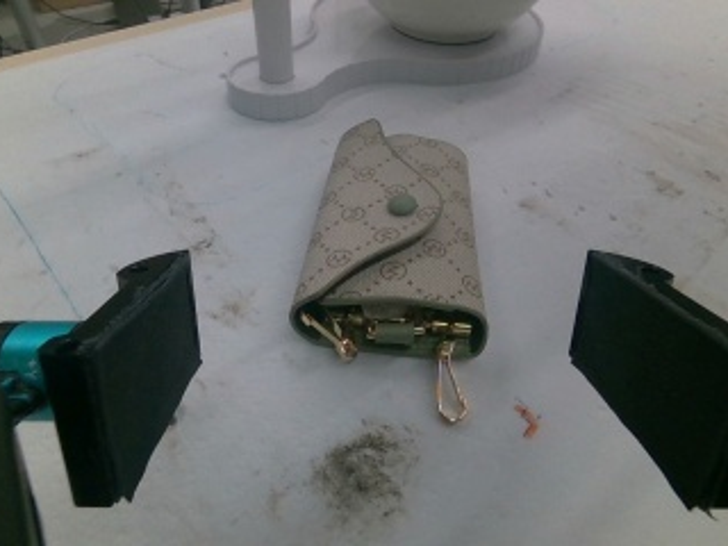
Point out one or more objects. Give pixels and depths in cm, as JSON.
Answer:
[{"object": "pouch", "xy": [394, 249], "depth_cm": 16.6}]

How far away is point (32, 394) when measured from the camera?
7.0 centimetres

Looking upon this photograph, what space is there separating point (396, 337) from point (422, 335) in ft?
0.039

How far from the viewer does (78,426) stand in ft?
0.216

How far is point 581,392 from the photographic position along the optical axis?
166 millimetres

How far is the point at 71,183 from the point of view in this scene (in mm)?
229

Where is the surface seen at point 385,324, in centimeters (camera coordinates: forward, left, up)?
(16.1, -0.7, -1.7)

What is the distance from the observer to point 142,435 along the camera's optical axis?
0.077 m

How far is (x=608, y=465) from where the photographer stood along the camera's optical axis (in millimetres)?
149

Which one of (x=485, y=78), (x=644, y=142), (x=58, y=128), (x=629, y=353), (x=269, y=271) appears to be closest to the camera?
(x=629, y=353)

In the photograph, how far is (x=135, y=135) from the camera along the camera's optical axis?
0.261 m

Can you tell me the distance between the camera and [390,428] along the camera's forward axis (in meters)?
0.153

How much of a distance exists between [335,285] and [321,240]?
0.069ft

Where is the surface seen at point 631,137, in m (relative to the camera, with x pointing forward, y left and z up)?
(0.284, -0.150, 0.076)

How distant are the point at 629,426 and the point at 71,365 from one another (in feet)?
0.298

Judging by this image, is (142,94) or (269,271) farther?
(142,94)

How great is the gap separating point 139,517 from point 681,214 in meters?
0.253

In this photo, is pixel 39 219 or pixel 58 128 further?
pixel 58 128
